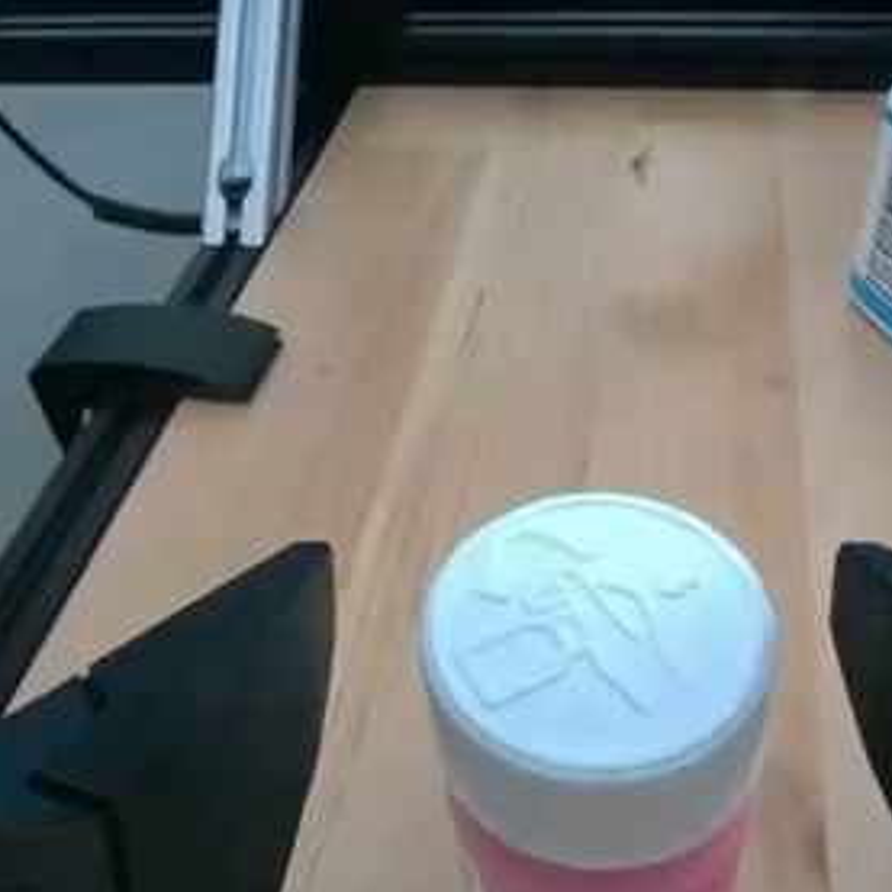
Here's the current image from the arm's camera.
Should the white cap seen at column 603, row 619 go left or right if it is to be horizontally centred in this photo? -> left
Is the white cap seen at column 603, row 619 thinner than 4.5 cm in width? (yes/no) -> yes
